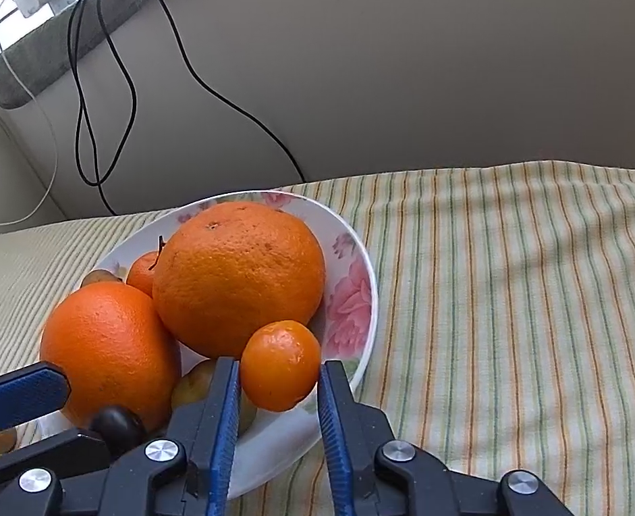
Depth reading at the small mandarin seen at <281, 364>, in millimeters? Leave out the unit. 112
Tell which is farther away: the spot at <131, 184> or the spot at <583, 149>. spot at <131, 184>
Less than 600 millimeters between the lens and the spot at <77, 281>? yes
